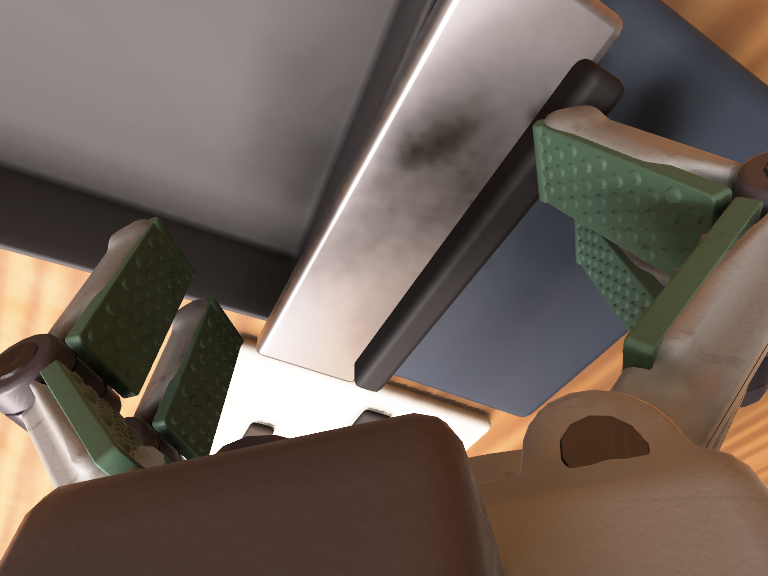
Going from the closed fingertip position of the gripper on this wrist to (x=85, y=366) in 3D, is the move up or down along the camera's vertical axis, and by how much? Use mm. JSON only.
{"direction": "down", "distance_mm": 30}

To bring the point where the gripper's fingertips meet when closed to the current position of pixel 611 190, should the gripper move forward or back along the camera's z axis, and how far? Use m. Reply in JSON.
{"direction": "back", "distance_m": 0.042}

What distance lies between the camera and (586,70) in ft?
0.35

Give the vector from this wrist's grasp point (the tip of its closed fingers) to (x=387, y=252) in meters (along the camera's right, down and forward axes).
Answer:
(0.002, 0.003, 0.008)

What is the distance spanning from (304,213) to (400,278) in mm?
85

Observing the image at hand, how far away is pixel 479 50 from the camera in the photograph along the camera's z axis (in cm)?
10.9

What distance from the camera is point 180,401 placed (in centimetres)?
12.1

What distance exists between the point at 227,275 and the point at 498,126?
13.2 cm

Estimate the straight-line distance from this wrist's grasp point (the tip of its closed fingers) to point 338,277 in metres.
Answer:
0.02

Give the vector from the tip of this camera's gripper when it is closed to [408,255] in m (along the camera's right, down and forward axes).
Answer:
(0.008, 0.004, 0.009)

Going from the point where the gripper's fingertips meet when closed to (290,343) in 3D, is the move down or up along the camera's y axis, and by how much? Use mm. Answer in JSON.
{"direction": "down", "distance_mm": 33}

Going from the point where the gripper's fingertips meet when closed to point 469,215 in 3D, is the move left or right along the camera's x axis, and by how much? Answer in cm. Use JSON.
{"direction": "right", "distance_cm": 2.5}

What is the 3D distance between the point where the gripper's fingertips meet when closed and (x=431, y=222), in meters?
0.02

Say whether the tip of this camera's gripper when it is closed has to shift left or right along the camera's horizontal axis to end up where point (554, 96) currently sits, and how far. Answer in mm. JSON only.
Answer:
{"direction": "right", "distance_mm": 42}

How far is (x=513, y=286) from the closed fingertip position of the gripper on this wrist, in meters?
0.07

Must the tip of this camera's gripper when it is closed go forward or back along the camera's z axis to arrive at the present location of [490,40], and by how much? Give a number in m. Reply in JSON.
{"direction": "back", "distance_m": 0.027}

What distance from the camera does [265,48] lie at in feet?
0.57

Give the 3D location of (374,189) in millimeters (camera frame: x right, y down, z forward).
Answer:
(-3, -27, 130)

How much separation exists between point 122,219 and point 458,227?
0.15 m

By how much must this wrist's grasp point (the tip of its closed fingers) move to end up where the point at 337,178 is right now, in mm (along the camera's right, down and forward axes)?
(-17, -29, 50)
